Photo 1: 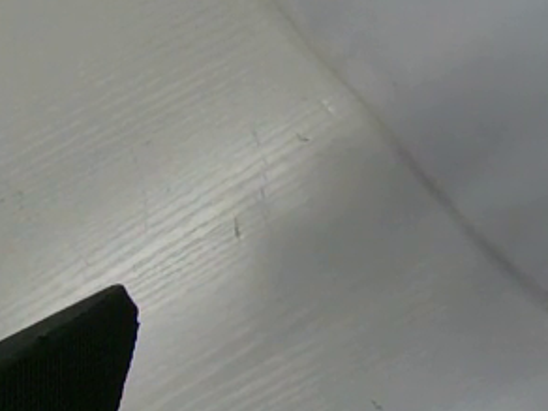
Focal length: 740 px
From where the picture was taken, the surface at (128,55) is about 33cm away.
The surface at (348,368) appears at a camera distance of 33cm.
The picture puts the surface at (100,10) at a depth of 33cm.
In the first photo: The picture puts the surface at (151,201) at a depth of 34cm.
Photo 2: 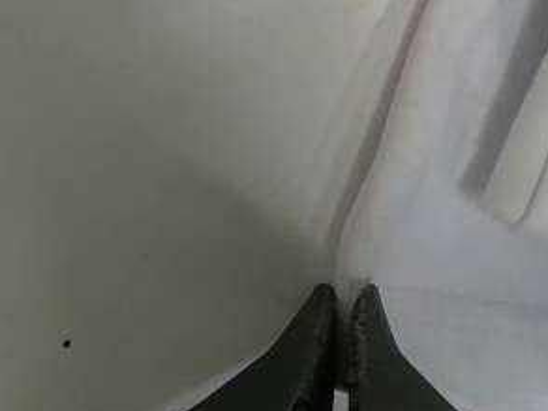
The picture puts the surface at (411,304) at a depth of 16cm.
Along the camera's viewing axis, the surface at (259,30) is 13cm out.
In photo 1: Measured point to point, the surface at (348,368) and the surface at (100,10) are 19cm apart.
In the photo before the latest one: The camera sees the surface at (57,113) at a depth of 34cm.
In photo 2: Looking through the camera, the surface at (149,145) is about 13cm away.
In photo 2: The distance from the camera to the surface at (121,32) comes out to 12cm.
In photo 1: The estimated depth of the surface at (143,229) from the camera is 34cm.
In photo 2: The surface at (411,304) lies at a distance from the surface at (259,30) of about 7cm.
